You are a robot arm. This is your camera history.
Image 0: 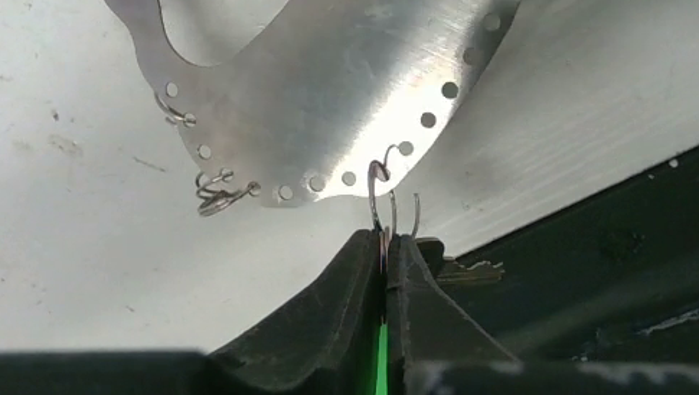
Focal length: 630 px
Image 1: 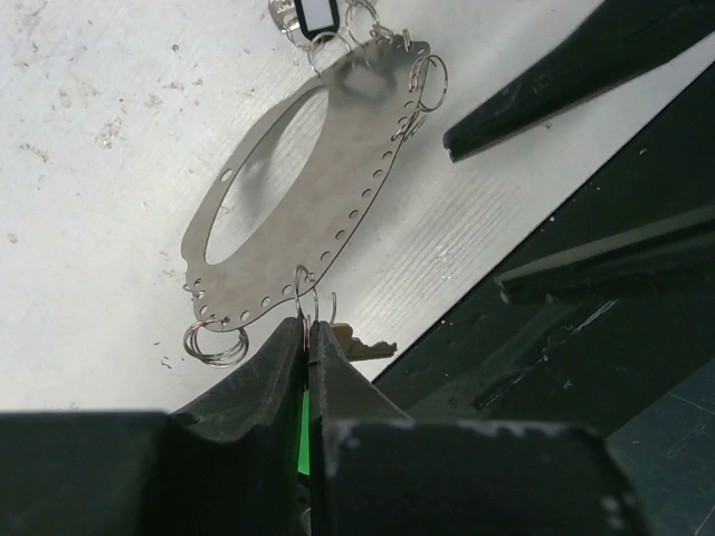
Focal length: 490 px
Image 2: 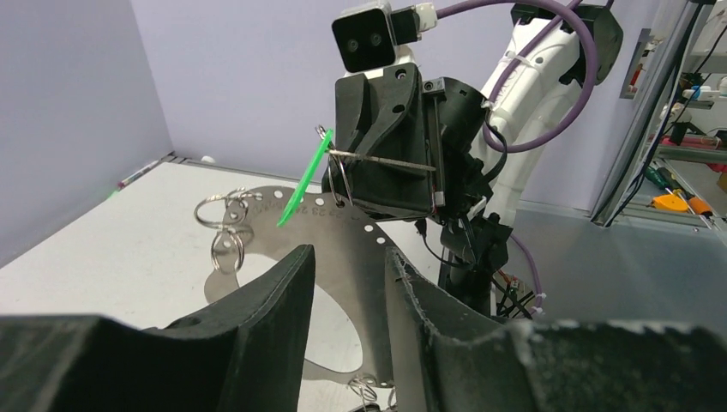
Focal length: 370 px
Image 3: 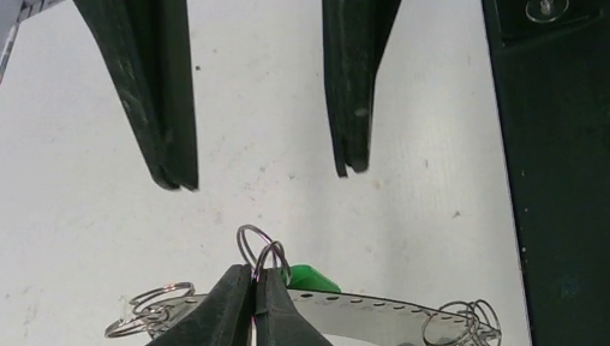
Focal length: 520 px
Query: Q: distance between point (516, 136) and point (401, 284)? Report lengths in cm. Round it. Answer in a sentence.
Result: distance from point (516, 136) to point (401, 284) is roughly 14 cm
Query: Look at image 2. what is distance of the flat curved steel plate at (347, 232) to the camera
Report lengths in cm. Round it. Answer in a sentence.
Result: Seen from the camera, the flat curved steel plate at (347, 232) lies at a depth of 16 cm.
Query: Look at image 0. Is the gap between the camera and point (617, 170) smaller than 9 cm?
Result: No.
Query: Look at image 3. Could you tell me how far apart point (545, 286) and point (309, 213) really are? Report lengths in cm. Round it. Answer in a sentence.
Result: A straight line from point (545, 286) to point (309, 213) would be 19 cm long.
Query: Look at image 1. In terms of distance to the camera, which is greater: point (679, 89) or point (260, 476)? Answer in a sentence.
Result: Of point (679, 89) and point (260, 476), the one sitting further away is point (679, 89).
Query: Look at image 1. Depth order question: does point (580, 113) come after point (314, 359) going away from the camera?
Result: Yes.
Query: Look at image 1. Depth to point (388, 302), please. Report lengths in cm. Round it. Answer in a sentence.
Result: Seen from the camera, point (388, 302) lies at a depth of 30 cm.
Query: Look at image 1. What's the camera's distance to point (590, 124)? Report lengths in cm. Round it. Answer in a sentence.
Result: The camera is separated from point (590, 124) by 27 cm.
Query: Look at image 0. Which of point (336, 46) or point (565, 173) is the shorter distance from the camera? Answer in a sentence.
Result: Looking at point (336, 46) and point (565, 173), what sits nearer the lens is point (336, 46).
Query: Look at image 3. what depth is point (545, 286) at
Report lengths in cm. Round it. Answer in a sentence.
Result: The range from the camera to point (545, 286) is 34 cm.
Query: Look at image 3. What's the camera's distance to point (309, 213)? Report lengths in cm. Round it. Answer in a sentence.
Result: Measured from the camera, point (309, 213) is 44 cm away.
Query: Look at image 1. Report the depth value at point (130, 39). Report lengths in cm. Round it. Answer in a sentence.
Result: Point (130, 39) is at a depth of 27 cm.
